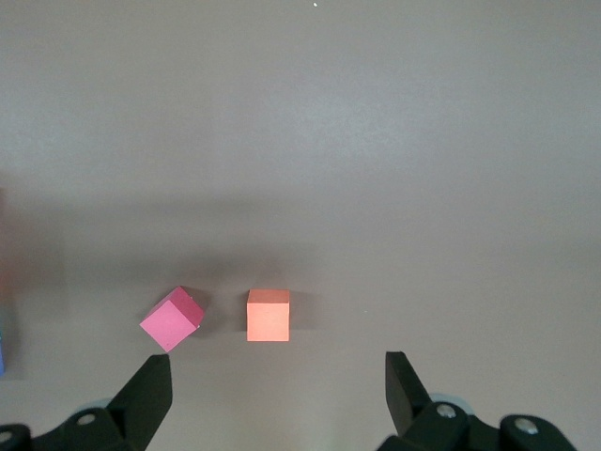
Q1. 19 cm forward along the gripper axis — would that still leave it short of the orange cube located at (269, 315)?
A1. yes

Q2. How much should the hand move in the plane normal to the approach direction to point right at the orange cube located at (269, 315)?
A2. left: 3.3 cm; down: 11.0 cm

